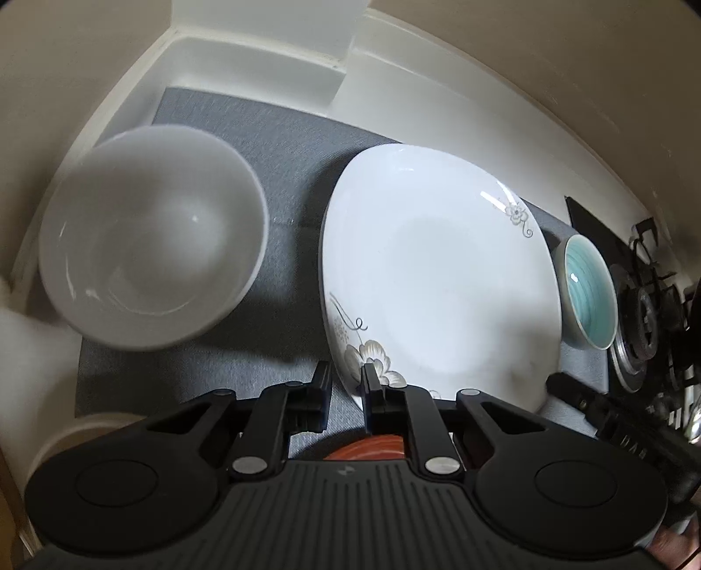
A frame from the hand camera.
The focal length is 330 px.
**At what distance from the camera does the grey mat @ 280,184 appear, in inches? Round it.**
9 inches

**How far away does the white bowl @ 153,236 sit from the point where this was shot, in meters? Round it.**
0.18 meters

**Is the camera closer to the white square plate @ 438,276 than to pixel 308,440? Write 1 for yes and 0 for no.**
0

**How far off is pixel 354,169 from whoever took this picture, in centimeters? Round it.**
21 centimeters

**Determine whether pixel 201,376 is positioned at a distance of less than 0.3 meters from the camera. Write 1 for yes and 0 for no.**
1

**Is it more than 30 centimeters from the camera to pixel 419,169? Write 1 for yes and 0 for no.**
0

